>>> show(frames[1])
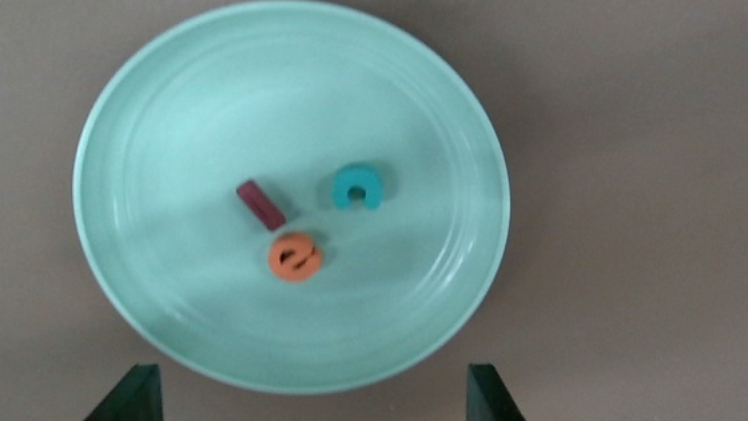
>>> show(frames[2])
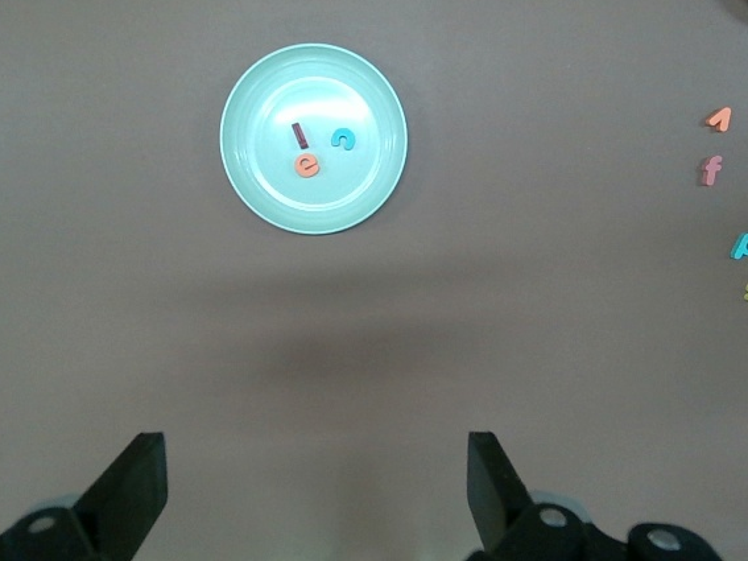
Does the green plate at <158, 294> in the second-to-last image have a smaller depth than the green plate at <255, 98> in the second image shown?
yes
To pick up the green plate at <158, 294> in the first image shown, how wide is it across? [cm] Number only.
19.3
